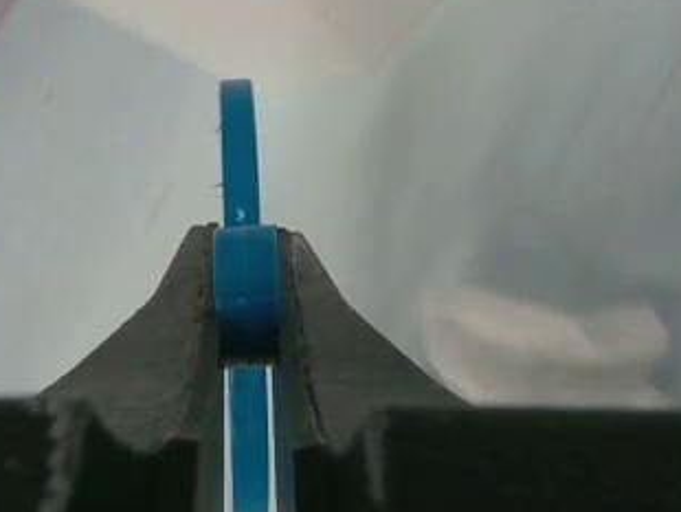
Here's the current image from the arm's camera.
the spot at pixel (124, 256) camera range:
15.9 in.
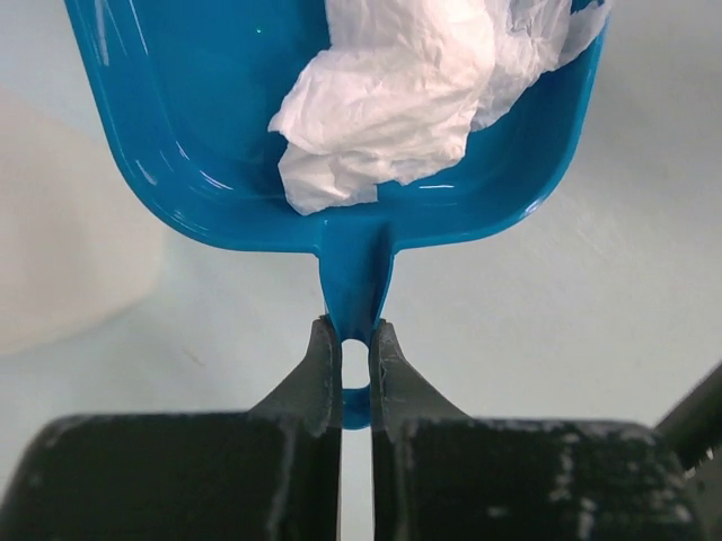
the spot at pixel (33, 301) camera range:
15.5 in.
